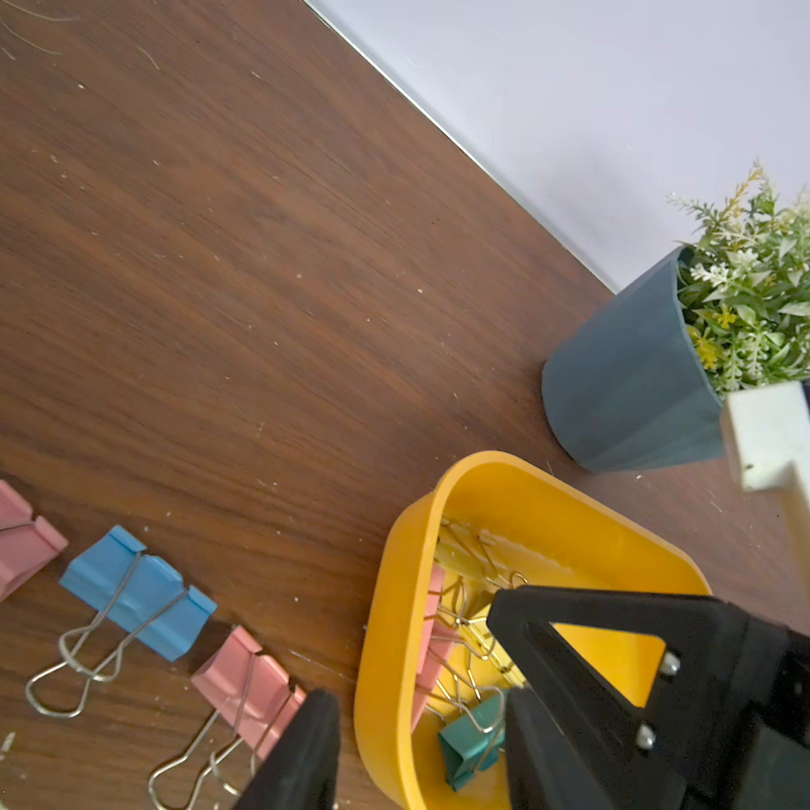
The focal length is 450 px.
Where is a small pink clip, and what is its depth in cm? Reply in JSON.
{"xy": [220, 679], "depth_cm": 17.8}
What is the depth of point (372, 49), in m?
0.378
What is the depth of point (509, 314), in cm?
37.9
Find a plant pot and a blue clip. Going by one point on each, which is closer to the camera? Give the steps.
Plant pot: at (629, 400), depth ~ 29.7 cm
Blue clip: at (98, 569), depth ~ 17.0 cm
Depths: 17.0 < 29.7
Closer to the camera: blue clip
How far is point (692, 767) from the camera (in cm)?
12.2
